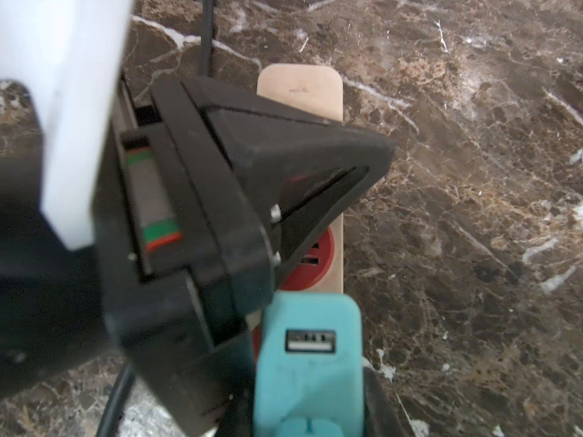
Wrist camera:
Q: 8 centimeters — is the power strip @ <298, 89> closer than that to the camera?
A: Nope.
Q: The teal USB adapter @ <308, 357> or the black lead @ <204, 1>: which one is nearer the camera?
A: The teal USB adapter.
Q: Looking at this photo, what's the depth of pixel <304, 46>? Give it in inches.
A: 8.1 inches.
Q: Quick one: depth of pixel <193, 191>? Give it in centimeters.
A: 6.4 centimeters.
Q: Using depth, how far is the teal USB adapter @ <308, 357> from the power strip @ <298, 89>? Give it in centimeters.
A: 12.8 centimeters.
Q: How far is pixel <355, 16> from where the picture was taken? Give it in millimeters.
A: 211 millimeters.
